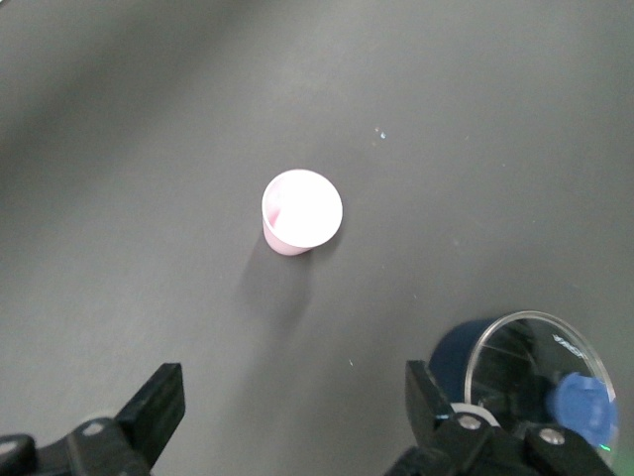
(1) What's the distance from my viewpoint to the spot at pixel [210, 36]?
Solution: 47.0 centimetres
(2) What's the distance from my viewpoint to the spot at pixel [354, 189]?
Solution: 46.9 centimetres
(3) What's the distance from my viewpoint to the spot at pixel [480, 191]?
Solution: 51.5 centimetres
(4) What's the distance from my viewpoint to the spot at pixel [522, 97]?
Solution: 57.6 centimetres
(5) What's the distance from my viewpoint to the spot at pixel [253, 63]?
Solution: 47.5 centimetres
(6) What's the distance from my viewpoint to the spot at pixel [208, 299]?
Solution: 39.6 centimetres
